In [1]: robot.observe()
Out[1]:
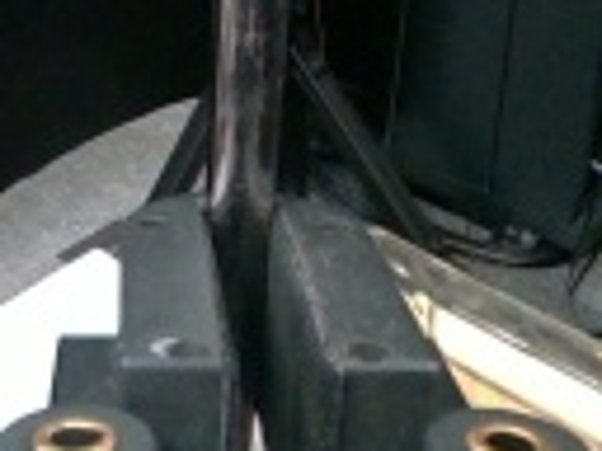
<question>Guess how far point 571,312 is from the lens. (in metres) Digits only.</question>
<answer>1.44</answer>
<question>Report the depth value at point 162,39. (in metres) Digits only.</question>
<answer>1.61</answer>
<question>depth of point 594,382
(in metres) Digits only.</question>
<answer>0.38</answer>
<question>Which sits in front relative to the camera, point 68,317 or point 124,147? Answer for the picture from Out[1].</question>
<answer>point 68,317</answer>
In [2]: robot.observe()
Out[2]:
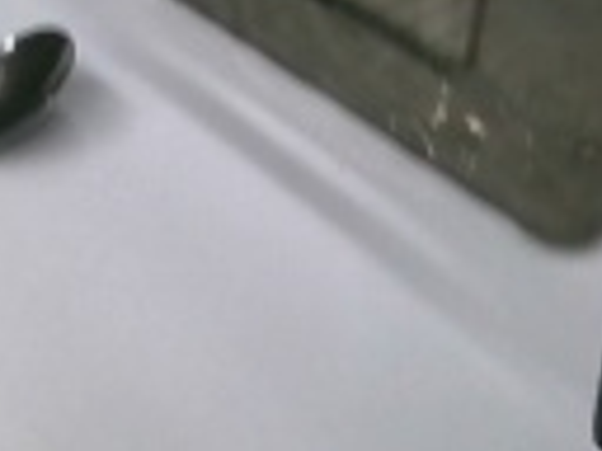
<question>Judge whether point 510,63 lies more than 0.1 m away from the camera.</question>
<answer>Yes.</answer>
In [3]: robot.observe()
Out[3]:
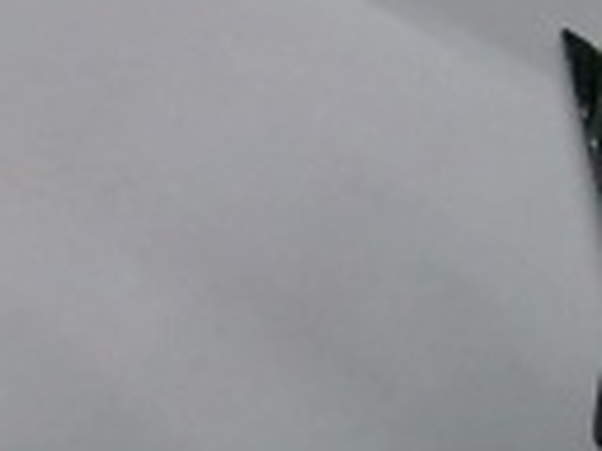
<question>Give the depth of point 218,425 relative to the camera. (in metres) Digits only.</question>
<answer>0.16</answer>
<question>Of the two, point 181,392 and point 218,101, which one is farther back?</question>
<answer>point 218,101</answer>
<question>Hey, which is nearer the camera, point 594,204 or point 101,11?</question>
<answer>point 594,204</answer>
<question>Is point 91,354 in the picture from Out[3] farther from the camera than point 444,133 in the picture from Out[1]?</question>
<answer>No.</answer>
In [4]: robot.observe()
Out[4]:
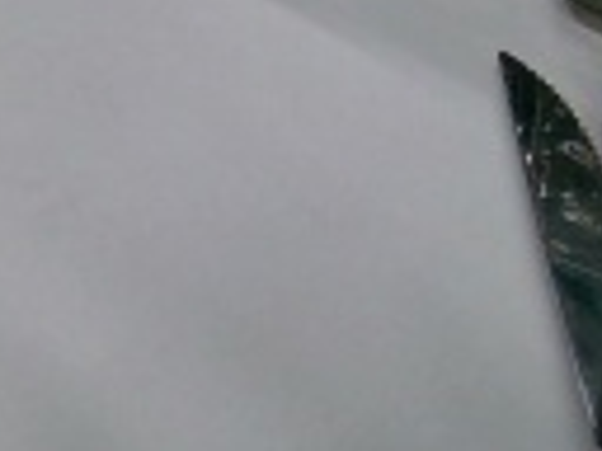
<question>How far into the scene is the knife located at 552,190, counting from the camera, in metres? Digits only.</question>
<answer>0.19</answer>
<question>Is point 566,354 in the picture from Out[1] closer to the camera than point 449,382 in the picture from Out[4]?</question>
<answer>No.</answer>
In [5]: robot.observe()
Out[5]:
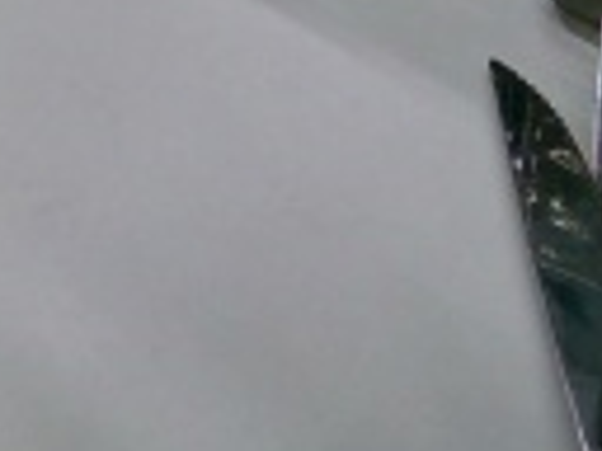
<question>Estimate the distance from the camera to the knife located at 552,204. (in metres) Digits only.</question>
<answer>0.19</answer>
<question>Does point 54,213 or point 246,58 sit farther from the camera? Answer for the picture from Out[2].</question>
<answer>point 246,58</answer>
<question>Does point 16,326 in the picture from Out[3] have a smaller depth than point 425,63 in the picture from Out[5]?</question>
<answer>Yes.</answer>
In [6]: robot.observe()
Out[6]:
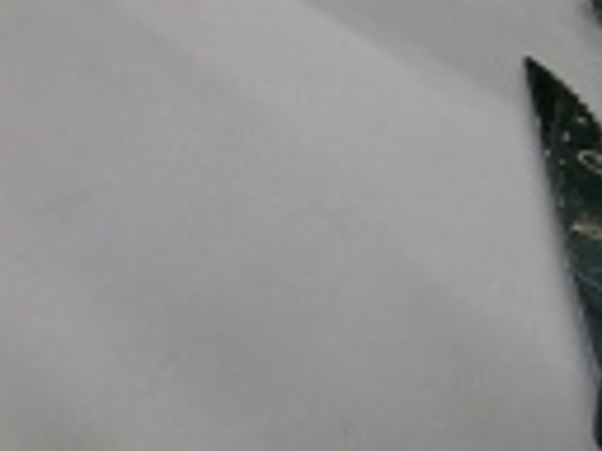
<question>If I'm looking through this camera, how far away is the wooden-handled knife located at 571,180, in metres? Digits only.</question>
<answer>0.19</answer>
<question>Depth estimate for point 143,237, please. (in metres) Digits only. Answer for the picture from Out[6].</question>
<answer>0.18</answer>
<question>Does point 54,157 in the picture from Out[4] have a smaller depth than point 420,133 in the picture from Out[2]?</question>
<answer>Yes.</answer>
